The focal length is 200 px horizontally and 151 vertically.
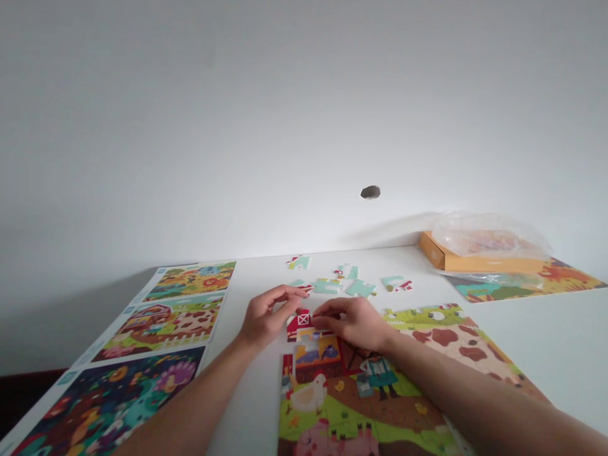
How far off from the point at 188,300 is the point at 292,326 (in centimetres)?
23.8

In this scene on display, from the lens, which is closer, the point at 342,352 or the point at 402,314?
the point at 342,352

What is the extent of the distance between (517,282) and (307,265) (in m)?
0.453

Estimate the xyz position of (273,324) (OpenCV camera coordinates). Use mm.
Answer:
(-37, 165, 269)

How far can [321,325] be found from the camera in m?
0.295

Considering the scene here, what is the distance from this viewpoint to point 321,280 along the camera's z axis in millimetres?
431

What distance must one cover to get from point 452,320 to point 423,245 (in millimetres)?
234

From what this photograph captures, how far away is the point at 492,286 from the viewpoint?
34.9cm

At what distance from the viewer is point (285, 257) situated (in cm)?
52.5

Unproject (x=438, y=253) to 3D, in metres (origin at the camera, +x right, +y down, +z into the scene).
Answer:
(0.300, 0.077, 0.396)

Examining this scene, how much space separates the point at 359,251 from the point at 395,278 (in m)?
0.139

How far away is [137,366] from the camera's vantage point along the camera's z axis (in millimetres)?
323

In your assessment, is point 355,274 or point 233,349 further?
point 355,274

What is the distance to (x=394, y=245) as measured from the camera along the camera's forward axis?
0.506m

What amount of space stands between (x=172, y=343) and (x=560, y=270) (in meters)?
0.777

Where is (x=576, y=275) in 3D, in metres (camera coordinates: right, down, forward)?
(0.585, 0.136, 0.332)

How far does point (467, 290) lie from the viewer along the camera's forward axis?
0.345m

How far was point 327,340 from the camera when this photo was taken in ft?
1.000

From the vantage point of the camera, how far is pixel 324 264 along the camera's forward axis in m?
0.483

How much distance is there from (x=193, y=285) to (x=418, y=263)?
0.505 metres
